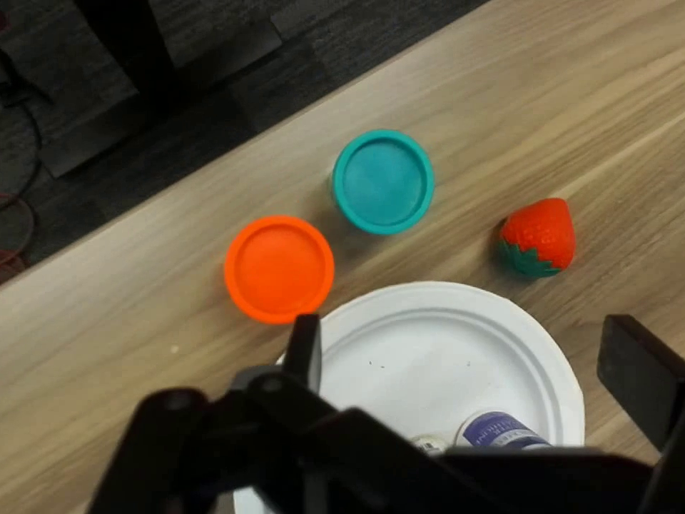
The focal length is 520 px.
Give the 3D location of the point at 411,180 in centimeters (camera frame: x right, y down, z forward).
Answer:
(3.5, -3.8, 26.1)

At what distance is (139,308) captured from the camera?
0.287 metres

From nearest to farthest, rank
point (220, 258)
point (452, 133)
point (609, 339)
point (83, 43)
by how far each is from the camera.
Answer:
point (609, 339) → point (220, 258) → point (452, 133) → point (83, 43)

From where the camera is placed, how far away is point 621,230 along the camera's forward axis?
34.7 centimetres

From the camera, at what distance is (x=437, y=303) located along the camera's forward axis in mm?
302

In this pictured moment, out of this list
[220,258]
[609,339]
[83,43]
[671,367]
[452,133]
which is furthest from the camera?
[83,43]

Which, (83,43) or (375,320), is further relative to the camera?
(83,43)

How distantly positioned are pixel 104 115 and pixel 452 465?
1304 mm

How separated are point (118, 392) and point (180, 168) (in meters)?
1.098

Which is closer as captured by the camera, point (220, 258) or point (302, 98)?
point (220, 258)

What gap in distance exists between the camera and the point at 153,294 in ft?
0.947

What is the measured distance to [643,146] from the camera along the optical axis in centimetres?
34.5

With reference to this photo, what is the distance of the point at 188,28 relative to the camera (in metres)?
1.283

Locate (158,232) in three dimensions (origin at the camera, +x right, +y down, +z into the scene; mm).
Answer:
(-99, -13, 287)

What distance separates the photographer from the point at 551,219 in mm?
293

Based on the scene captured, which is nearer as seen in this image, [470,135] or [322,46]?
[470,135]

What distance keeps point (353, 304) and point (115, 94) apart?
1188mm

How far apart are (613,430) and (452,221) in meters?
0.191

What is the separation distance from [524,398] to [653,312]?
11.4cm

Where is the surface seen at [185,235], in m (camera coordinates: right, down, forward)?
(-0.086, -0.011, 0.290)

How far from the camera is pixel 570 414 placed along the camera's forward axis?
0.329 metres

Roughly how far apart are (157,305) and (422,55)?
0.685 ft

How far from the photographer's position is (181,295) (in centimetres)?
29.2
